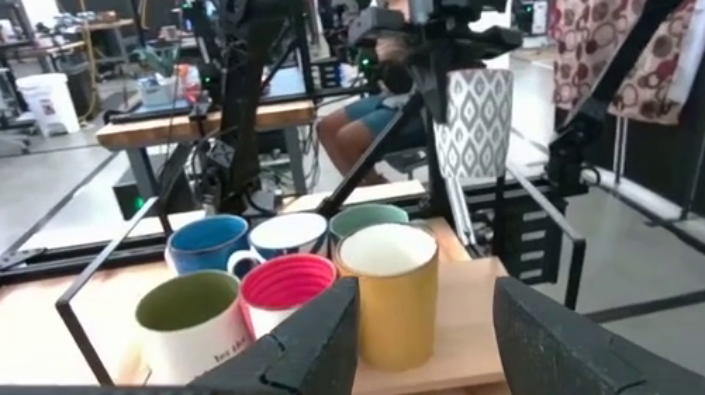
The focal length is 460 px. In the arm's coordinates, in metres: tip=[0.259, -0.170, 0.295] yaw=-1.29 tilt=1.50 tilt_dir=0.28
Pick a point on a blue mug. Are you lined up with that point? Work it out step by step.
Blue mug: at (293, 234)
Going straight down, the gripper lands: below the picture
Error right in the picture ≈ -0.123 m
Error up in the picture ≈ 0.338 m
Picture right, in the arm's axes = (cos(yaw), sin(yaw)) = (cos(-1.29), sin(-1.29)) = (0.277, -0.961)
Picture up, in the arm's axes = (-sin(yaw), cos(yaw)) = (0.961, 0.277)
Move = error right × picture right + error up × picture up = -0.123 × (0.277, -0.961) + 0.338 × (0.961, 0.277) = (0.291, 0.212) m
Goal = tip + move = (0.259, -0.170) + (0.291, 0.212) = (0.550, 0.042) m
Length of the move = √(0.291² + 0.212²) = 0.360 m
Lined up (within 0.02 m)? 0.360 ≥ 0.02, so no
